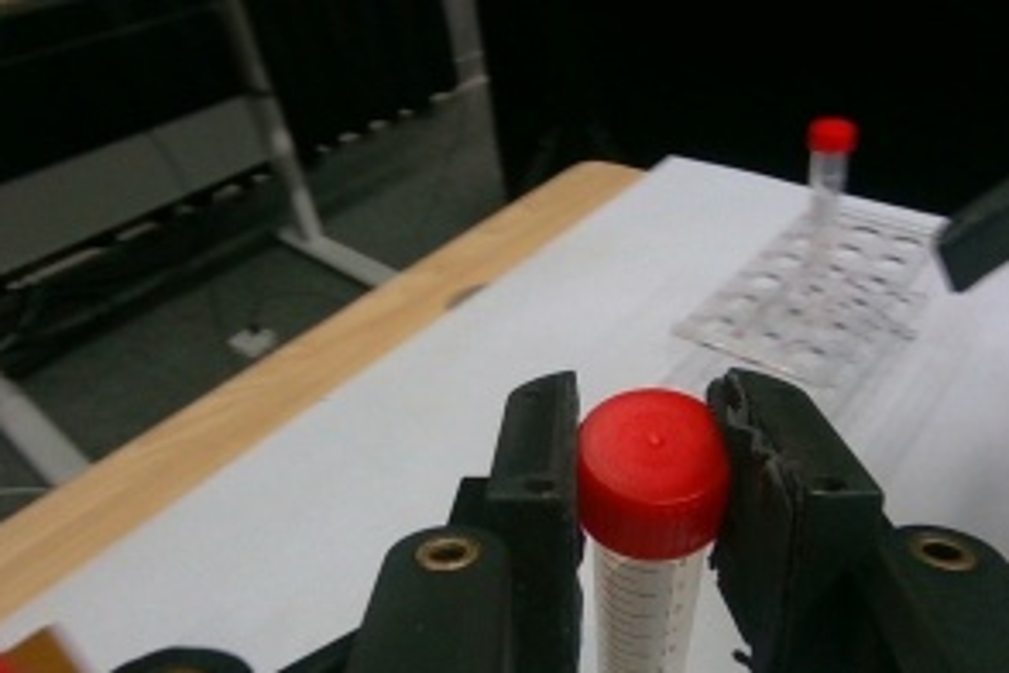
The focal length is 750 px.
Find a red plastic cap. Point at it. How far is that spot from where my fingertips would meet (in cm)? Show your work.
Where the fingertips would meet: pixel (643, 462), depth ≈ 11.4 cm
Red plastic cap: pixel (653, 451), depth ≈ 8.6 cm
Forward = object depth − fingertip depth = 8.6 − 11.4 = -2.8 cm
Right of the fingertips ≈ -0.1 cm
Down from the fingertips ≈ -0.3 cm
Straight-line distance = √(forward² + right² + down²) = √((-2.8)² + (-0.1)² + (-0.3)²) = 2.8 cm
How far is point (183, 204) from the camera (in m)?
2.01
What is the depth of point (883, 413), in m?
0.41
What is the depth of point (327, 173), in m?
2.25
